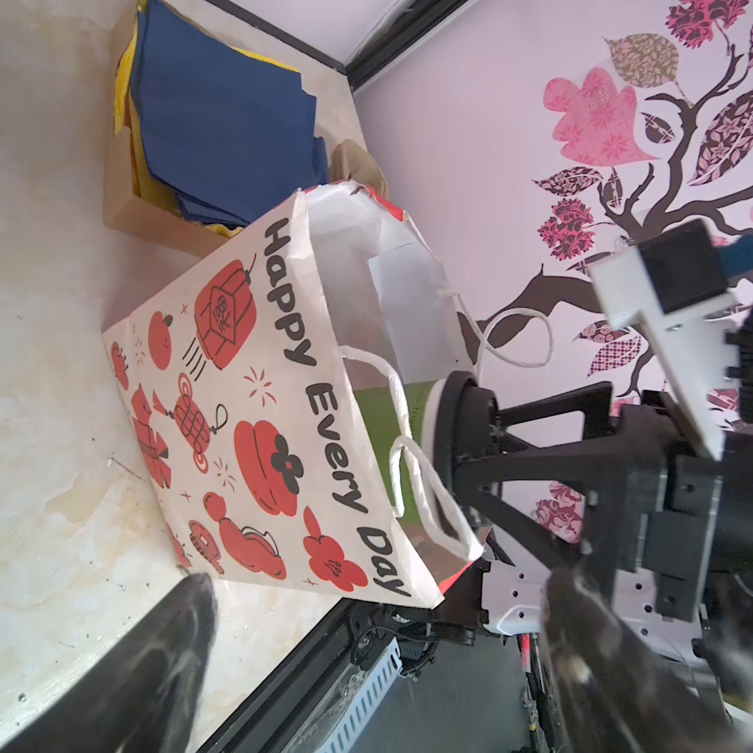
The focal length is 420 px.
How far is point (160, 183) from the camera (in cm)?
35.8
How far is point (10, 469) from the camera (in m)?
0.292
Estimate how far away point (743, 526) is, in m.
0.172
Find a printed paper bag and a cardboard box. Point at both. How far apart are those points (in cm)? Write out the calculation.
Printed paper bag: pixel (228, 367), depth: about 23.3 cm
Cardboard box: pixel (128, 213), depth: about 36.1 cm
Difference in the image plane: about 17.8 cm
Depth difference = 36.1 - 23.3 = 12.8 cm
Straight-line distance = sqrt(difference in the image plane^2 + depth difference^2) = sqrt(17.8^2 + 12.8^2) = 21.9 cm
